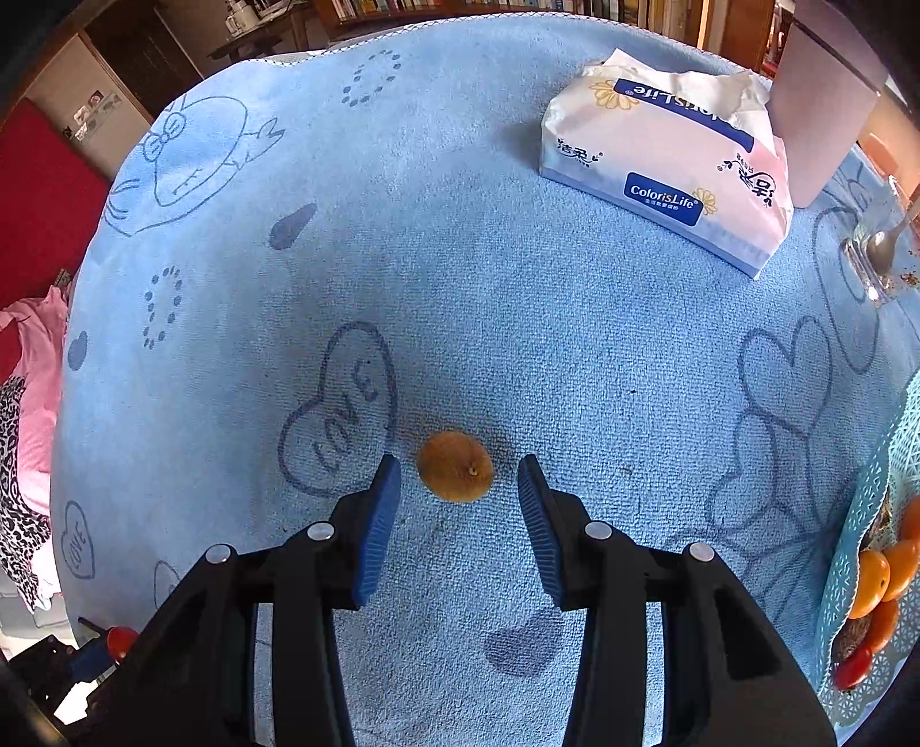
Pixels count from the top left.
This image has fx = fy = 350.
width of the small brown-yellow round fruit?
1.1 inches.
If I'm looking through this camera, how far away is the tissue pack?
4.3 inches.
